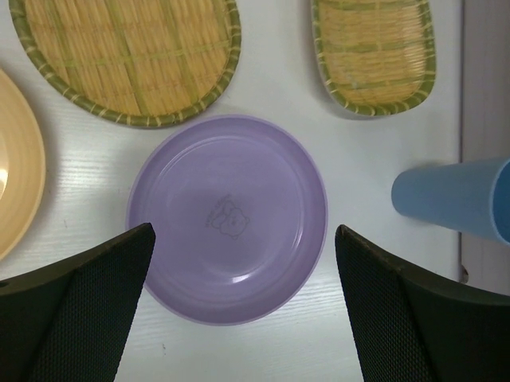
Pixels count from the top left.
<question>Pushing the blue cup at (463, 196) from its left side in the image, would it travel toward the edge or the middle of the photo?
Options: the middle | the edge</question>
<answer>the edge</answer>
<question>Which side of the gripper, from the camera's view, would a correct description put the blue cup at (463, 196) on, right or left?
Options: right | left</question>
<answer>right</answer>
